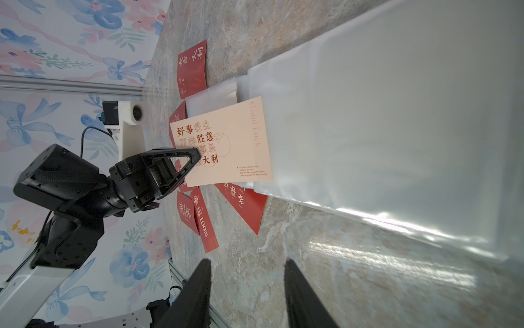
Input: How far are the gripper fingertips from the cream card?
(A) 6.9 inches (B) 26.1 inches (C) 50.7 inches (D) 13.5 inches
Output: (A) 6.9 inches
